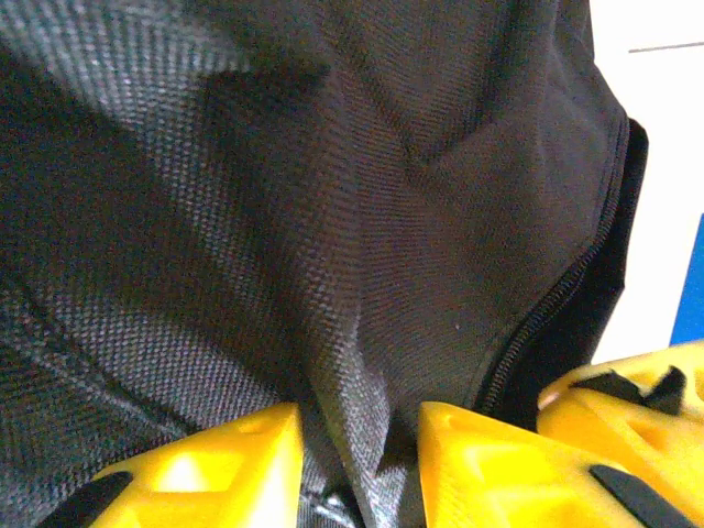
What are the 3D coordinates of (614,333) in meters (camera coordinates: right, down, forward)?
(0.398, 0.110, 0.654)

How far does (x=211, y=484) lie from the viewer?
0.240 ft

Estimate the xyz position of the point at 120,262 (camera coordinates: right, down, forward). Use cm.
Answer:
(-3.8, 0.0, 7.1)

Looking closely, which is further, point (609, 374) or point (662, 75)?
point (662, 75)

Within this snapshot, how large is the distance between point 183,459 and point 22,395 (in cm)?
2.6

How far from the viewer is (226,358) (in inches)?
3.26

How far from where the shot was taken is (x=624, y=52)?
2.029 feet

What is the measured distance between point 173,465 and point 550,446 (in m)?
0.06

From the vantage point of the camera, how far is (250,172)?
7.3cm

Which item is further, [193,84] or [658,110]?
[658,110]

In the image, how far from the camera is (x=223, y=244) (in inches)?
3.01

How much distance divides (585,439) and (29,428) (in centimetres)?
9.6

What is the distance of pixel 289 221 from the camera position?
7.4 centimetres

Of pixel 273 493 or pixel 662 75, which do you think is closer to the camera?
pixel 273 493

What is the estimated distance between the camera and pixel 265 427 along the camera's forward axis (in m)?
0.08

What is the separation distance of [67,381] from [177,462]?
0.02 meters

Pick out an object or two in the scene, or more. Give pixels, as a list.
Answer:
- zip (534,320)

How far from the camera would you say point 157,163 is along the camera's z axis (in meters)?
0.07
